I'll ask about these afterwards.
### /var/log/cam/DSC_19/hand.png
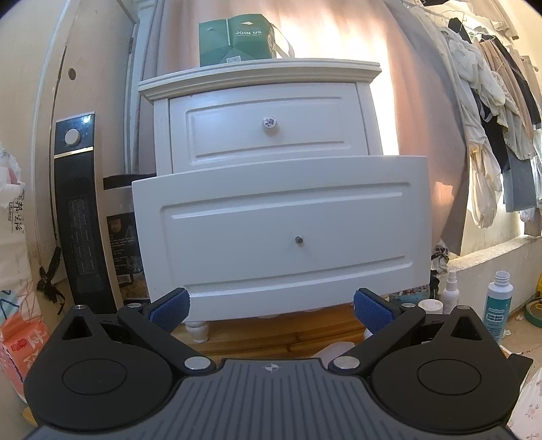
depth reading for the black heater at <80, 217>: 0.433 meters
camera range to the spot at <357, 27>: 0.913 meters
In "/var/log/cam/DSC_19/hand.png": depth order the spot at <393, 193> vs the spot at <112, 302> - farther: the spot at <112, 302>
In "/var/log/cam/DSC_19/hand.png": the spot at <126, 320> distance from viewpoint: 0.078 meters
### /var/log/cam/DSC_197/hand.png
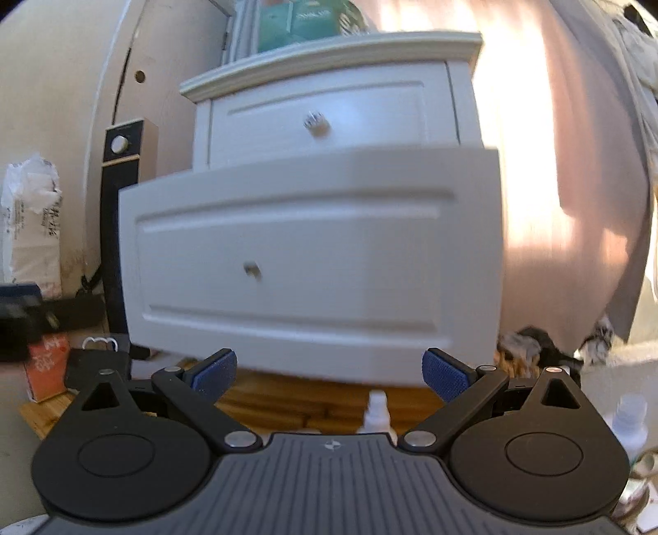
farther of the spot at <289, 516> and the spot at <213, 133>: the spot at <213, 133>
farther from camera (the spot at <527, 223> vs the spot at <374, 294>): the spot at <527, 223>
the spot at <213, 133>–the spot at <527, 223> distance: 0.832 meters
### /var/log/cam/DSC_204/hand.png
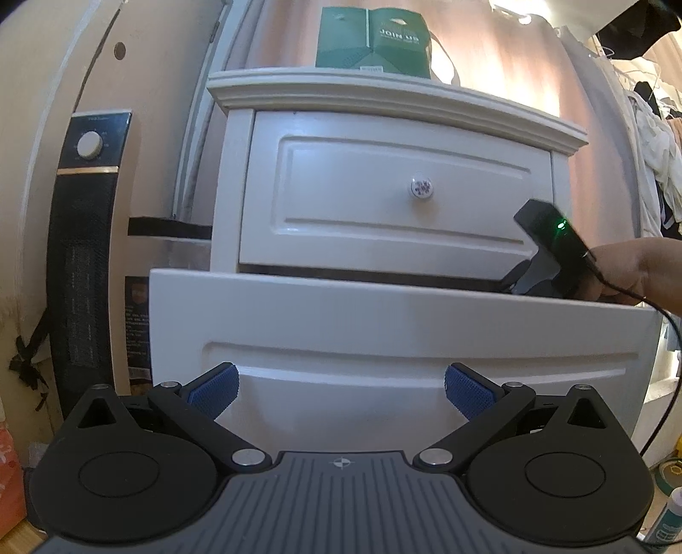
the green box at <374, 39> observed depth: 0.359 meters
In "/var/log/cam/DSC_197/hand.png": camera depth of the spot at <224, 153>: 0.454 meters
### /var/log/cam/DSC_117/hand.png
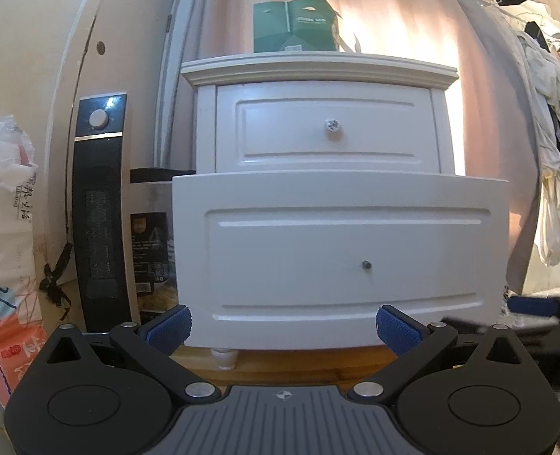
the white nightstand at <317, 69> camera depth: 0.435 meters
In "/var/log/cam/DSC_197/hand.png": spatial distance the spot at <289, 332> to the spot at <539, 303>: 0.835 meters
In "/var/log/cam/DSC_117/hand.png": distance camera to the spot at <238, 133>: 0.465 meters
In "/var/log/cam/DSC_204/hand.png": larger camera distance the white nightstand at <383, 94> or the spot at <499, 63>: the spot at <499, 63>
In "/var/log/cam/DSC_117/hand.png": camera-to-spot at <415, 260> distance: 0.275 meters
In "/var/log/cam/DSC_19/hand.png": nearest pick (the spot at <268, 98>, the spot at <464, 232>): the spot at <268, 98>
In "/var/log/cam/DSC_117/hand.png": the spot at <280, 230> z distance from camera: 0.279 meters
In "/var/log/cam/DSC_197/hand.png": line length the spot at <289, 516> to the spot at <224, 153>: 0.514 meters
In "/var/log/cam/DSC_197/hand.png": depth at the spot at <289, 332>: 0.252 meters
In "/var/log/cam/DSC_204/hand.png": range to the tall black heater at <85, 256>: 0.320 meters
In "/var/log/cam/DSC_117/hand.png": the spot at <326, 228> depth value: 0.277 meters
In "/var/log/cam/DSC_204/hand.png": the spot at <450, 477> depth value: 0.052 meters
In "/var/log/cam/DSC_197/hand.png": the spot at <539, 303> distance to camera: 0.761 meters
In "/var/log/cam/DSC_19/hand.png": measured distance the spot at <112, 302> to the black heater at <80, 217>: 0.201 meters
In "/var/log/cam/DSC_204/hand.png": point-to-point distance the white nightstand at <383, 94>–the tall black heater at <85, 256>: 0.426 meters
